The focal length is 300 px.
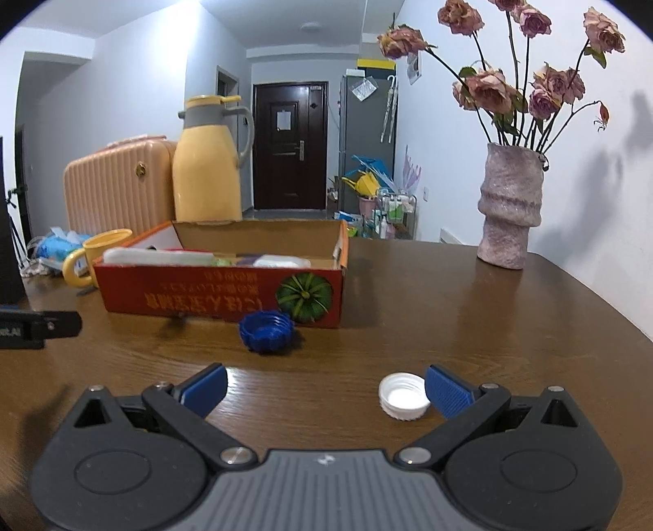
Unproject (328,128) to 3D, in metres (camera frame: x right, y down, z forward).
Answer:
(0.017, -2.450, 4.011)

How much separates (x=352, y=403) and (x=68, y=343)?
339 mm

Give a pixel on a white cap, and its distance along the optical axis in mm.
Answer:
(403, 395), 220 mm

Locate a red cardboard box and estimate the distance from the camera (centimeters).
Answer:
(220,297), 31.4 centimeters

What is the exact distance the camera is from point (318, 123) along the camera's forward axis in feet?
13.064

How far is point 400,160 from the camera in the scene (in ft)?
8.119

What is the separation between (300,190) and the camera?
14.534 ft

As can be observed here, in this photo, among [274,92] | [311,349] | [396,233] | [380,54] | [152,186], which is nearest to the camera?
[311,349]

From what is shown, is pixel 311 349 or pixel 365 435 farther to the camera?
pixel 311 349

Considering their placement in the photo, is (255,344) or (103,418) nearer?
(103,418)

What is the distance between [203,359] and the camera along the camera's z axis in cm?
27.0

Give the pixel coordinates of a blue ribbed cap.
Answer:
(267,331)

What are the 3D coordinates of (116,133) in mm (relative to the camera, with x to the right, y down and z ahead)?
(-2115, -1620, 2181)

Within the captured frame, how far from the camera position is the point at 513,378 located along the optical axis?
247 mm

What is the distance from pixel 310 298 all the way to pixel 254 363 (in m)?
0.086

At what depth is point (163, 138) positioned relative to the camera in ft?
1.758

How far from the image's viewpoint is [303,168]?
427.8 cm

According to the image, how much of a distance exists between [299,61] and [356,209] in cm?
278.7

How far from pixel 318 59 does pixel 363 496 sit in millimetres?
4963

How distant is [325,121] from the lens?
155.75 inches
